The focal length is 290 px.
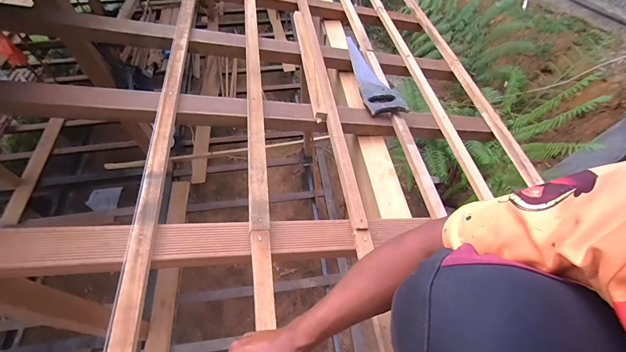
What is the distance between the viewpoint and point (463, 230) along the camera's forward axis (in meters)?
0.317

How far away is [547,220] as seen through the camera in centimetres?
24.0

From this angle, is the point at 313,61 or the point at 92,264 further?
the point at 313,61

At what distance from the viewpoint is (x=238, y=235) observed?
567mm

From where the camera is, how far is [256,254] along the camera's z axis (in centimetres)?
53.6

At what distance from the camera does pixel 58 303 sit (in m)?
1.504

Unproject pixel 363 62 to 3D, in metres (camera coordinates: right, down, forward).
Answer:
(0.171, -0.383, 0.997)

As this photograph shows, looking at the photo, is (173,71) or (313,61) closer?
(173,71)

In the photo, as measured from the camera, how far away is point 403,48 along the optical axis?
1.093 metres

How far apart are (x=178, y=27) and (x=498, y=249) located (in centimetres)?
96.5

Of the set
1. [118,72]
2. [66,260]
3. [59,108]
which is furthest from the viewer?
[118,72]

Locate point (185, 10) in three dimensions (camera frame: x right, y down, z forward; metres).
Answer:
(-0.396, -0.516, 0.917)

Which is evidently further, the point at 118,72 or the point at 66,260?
the point at 118,72

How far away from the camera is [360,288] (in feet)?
1.281

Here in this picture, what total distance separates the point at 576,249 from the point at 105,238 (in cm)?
62.7

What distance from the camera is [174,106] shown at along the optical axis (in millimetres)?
694

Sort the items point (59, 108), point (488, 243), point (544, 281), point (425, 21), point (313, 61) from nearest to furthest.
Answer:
point (544, 281), point (488, 243), point (59, 108), point (313, 61), point (425, 21)

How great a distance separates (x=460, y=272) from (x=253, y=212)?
0.427 metres

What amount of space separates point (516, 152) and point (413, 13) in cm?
82.3

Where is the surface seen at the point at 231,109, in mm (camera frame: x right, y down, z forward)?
(-209, -170, 754)

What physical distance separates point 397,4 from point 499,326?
1.650 metres

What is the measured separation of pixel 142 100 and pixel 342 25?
82.8 cm

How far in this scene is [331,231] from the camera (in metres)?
0.621
